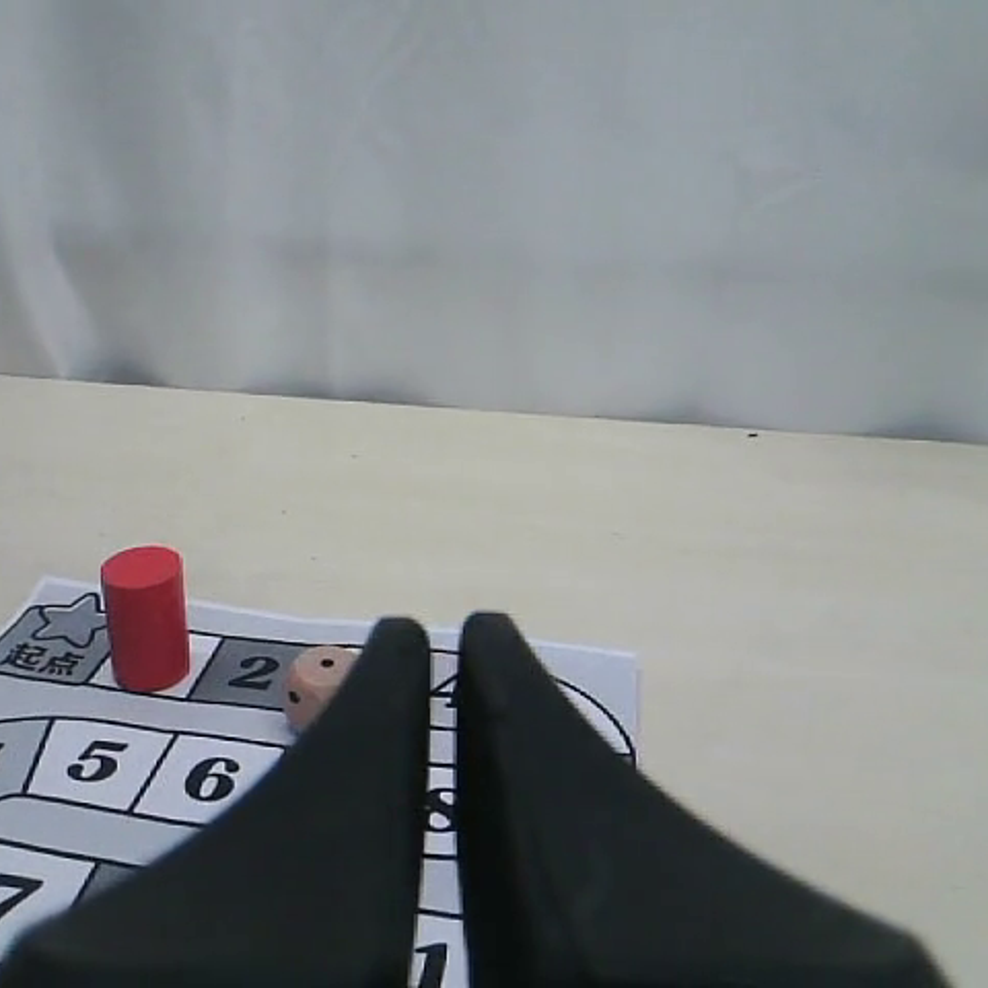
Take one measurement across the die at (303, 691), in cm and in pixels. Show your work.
Actual size ≈ 3.4 cm
Opposite edges: (287, 717), (334, 647)
Apparent size = √((334 - 287)² + (717 - 647)²) = 84 px
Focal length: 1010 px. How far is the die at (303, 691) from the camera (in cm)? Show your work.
Depth = focal length × actual size / apparent size = 1010 × 3.4 / 84 = 40.9 cm
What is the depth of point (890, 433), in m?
0.709
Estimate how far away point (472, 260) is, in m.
0.698
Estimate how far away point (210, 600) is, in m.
0.513
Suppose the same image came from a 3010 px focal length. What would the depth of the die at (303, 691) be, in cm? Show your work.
Depth = focal length × actual size / apparent size = 3010 × 3.4 / 84 = 121.8 cm
